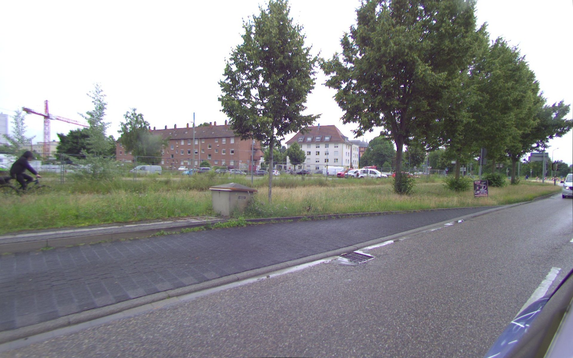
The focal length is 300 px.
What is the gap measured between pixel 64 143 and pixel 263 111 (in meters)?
78.9

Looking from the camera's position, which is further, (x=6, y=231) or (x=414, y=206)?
(x=414, y=206)

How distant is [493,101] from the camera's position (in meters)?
20.4

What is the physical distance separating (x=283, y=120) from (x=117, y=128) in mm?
60651

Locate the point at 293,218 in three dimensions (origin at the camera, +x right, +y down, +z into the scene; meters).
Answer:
(0.32, 1.21, 8.72)

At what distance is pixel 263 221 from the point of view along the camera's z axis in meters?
8.19

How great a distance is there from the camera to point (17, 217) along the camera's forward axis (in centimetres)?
660

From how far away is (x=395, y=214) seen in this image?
10.5 metres

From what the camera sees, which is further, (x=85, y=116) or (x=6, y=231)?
(x=85, y=116)

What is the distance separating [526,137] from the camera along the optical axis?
114ft

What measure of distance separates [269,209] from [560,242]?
707cm

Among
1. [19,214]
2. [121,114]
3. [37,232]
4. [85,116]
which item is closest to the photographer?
[37,232]

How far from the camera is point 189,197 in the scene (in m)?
10.3

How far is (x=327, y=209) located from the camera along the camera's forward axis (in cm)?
996

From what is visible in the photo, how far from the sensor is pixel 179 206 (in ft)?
29.4

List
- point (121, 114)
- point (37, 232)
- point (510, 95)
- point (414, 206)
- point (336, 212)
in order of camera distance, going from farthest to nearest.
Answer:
1. point (121, 114)
2. point (510, 95)
3. point (414, 206)
4. point (336, 212)
5. point (37, 232)

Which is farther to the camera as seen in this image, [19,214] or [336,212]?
[336,212]

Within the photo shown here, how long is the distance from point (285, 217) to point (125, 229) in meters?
4.11

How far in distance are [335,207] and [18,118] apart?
16.1 m

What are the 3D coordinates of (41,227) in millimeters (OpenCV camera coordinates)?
(-5153, 1068, 6336)

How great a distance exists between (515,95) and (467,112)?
391 centimetres

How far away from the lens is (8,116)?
14431 mm

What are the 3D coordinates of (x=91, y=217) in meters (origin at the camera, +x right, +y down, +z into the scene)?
(-4.69, 1.00, 7.28)
